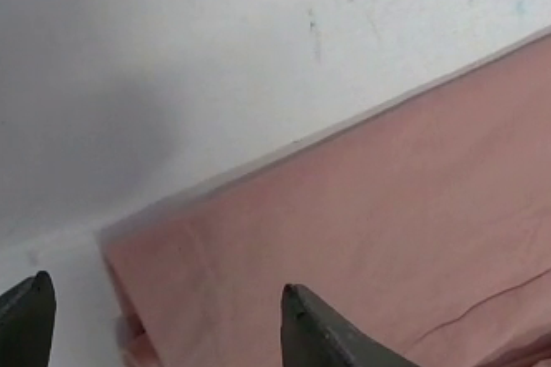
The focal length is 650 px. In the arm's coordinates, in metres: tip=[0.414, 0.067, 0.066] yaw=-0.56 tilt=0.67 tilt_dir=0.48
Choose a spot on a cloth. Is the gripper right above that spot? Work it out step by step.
Cloth: at (516, 226)
Where the gripper would land: (107, 224)
Error right in the picture ≈ 0.167 m
Error up in the picture ≈ -0.019 m
Picture right, in the arm's axes = (cos(yaw), sin(yaw)) = (cos(-0.56), sin(-0.56)) = (0.847, -0.531)
Picture up, in the arm's axes = (-sin(yaw), cos(yaw)) = (0.531, 0.847)
Move = error right × picture right + error up × picture up = 0.167 × (0.847, -0.531) + (-0.019) × (0.531, 0.847) = (0.131, -0.105) m
New position = tip + move = (0.414, 0.067) + (0.131, -0.105) = (0.545, -0.038) m
Length of the move = √(0.131² + (-0.105)²) = 0.168 m
Lined up (within 0.02 m)? 0.168 ≥ 0.02, so no
